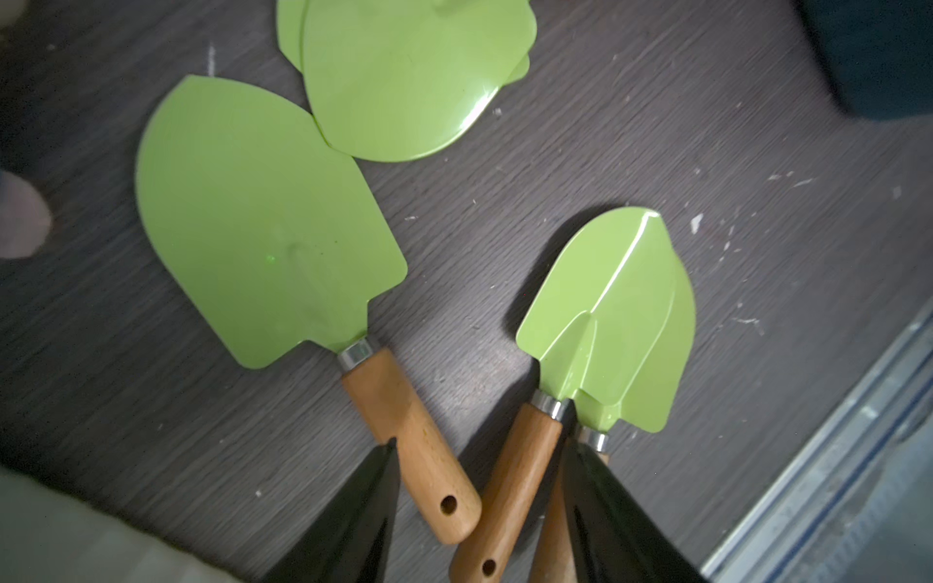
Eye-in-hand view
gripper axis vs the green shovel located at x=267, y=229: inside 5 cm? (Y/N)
N
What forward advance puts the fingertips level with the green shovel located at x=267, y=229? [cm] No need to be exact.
6 cm
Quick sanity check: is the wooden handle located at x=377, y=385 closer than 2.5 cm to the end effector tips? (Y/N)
N
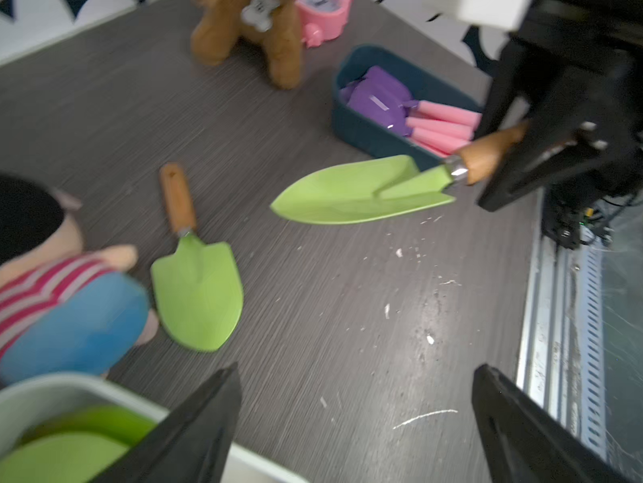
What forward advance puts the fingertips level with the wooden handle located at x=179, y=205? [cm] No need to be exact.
20 cm
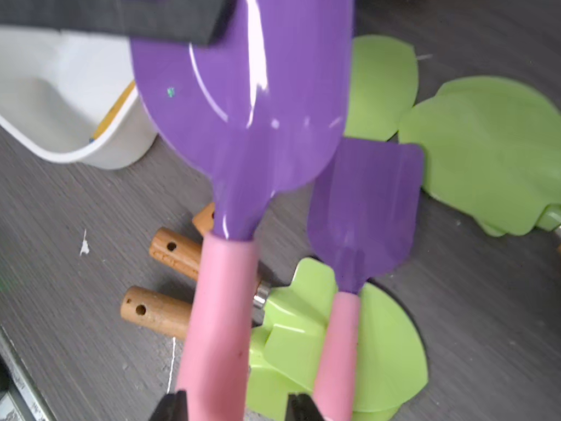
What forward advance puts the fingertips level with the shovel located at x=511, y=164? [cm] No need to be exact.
14 cm
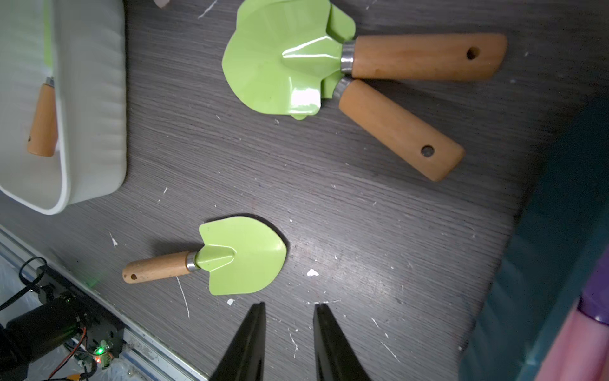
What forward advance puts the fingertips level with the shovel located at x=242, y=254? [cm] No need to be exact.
10 cm
